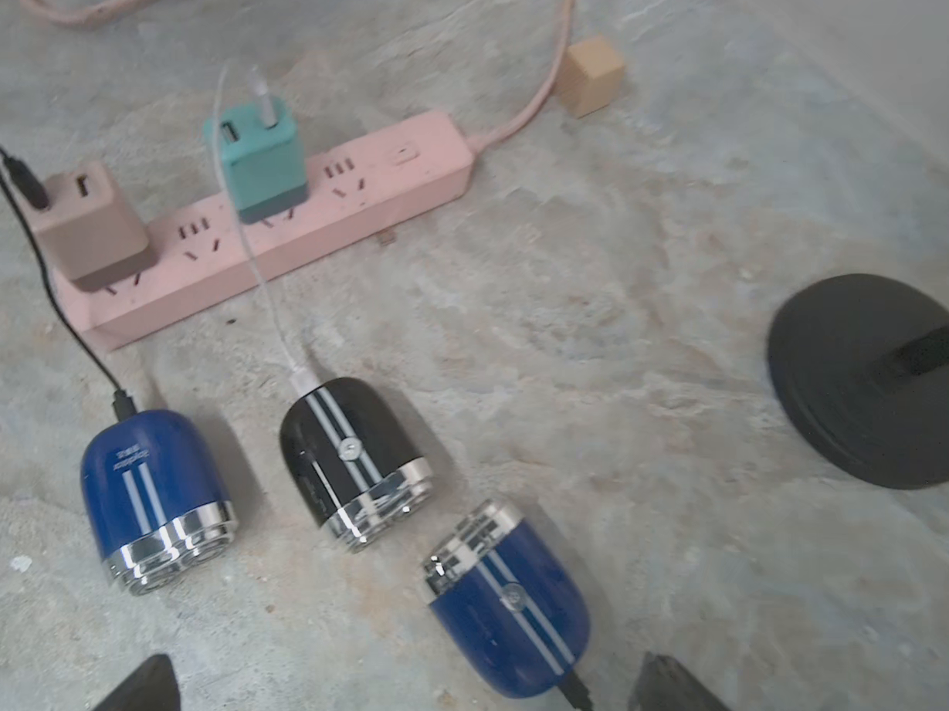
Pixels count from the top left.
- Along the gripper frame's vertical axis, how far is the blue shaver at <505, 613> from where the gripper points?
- For the arm to point straight at the blue shaver at <505, 613>, its up/down shift in the gripper's own frame is 8.7 cm down.
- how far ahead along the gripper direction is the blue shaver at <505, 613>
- That'd be 9.0 cm.
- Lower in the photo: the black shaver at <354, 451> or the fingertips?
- The fingertips are lower in the photo.
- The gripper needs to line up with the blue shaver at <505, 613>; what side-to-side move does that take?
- Looks like 4.0 cm to the right.
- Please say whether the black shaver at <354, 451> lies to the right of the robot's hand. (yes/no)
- no
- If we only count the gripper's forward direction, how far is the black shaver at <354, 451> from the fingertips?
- Roughly 13.4 cm ahead of the tips.
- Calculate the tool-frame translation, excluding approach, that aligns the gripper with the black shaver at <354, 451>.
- The gripper should go 2.5 cm to the left and 4.3 cm down.
